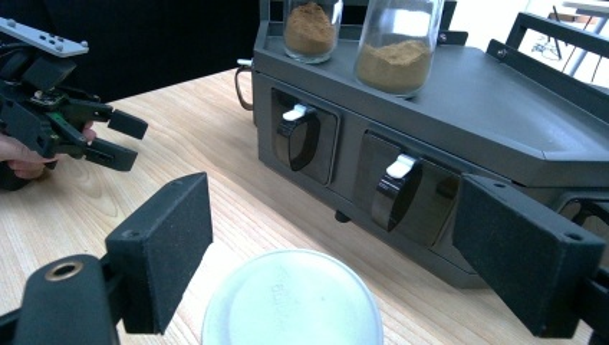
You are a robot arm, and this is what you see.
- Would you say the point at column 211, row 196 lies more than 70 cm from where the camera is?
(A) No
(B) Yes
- A
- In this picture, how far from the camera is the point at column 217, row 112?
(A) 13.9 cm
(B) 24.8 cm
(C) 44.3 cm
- C
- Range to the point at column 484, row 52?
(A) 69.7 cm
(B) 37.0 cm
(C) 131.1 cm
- B
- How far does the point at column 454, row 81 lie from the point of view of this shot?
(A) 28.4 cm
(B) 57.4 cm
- A
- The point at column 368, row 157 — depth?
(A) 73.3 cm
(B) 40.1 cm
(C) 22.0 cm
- C
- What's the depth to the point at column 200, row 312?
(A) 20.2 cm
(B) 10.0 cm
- A
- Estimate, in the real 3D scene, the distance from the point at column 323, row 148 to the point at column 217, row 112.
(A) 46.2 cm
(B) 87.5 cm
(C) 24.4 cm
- C
